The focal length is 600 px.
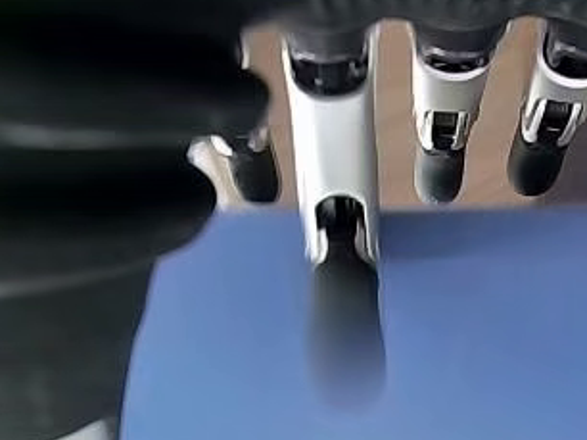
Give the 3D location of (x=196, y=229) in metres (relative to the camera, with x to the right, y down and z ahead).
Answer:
(-0.010, 0.001, 0.065)

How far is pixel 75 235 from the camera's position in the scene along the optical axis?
5.3 cm

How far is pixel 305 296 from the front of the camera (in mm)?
160

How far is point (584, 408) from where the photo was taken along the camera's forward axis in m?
0.214

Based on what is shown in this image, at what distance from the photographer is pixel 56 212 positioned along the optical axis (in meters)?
0.052

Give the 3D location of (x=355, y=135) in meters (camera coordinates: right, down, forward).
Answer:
(0.018, -0.024, 0.183)

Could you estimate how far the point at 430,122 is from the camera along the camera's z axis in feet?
0.537

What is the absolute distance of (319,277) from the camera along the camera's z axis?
17.9cm

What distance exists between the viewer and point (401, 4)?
0.270 ft

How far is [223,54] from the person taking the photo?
0.064 m

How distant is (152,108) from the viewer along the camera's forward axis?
57mm

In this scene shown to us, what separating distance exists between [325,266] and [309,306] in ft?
0.052

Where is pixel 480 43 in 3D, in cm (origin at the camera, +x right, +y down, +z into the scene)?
(4.2, -3.8, 14.1)
